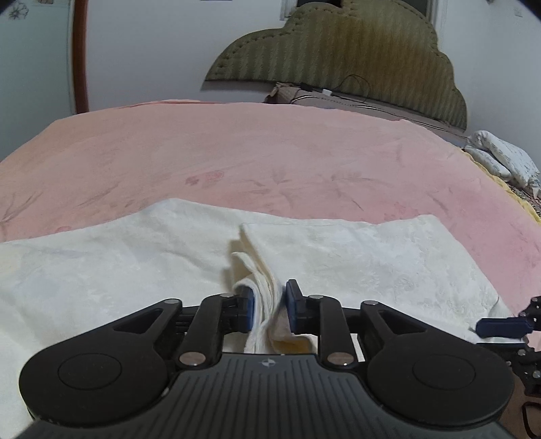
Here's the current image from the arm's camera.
1. Okay, the cream pants at (354,257) versus the green headboard at (340,51): which one's closer to the camera? Reply in plain English.
The cream pants, I think.
2. How far is the surface at (322,146) beyond the surface at (85,151) as seen from the camera, in centimeters? Reply in plain English.
10.9 centimeters more distance.
3. From where the camera is, is the surface at (94,135) the more distant one compared to the surface at (271,80)? True or false?
false
4. Find the depth of the surface at (414,72). Measure in centimeters. Reply in plain English.
About 124.6 centimeters from the camera.
5. Please estimate how far the surface at (414,72) lies from the cream pants at (354,257). Measure in centimeters. Reply in plain English.
Estimated: 175.2 centimeters.
6. How do the surface at (391,86) and the surface at (253,39) compare, which is closer to the camera? Reply in plain English.
The nearer one is the surface at (253,39).
